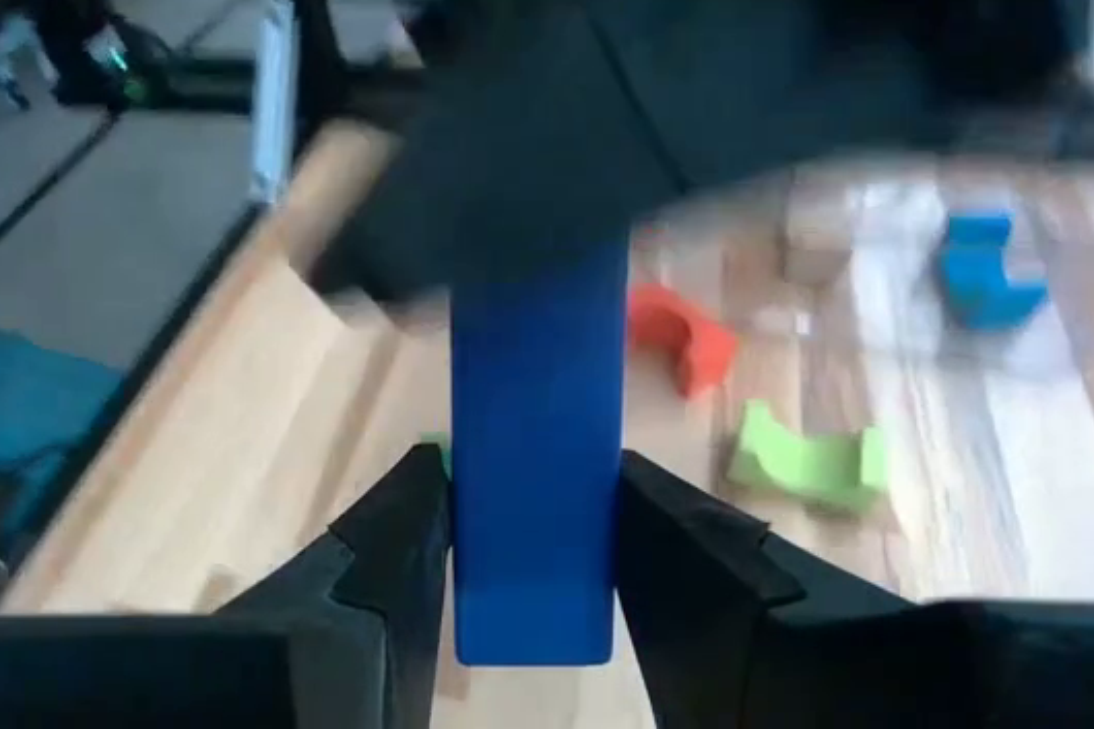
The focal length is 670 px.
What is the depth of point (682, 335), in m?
0.356
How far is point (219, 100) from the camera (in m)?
0.593
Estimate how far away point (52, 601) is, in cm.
31.7
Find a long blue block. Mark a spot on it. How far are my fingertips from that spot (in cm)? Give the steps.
Where the fingertips would meet: at (529, 475), depth ≈ 10.9 cm
Long blue block: at (533, 329), depth ≈ 9.2 cm
Ahead = object depth − fingertip depth = 9.2 − 10.9 = -1.7 cm
Right of the fingertips ≈ -0.1 cm
Down from the fingertips ≈ -2.3 cm
Total distance = √(ahead² + right² + down²) = √((-1.7)² + (-0.1)² + (-2.3)²) = 2.9 cm
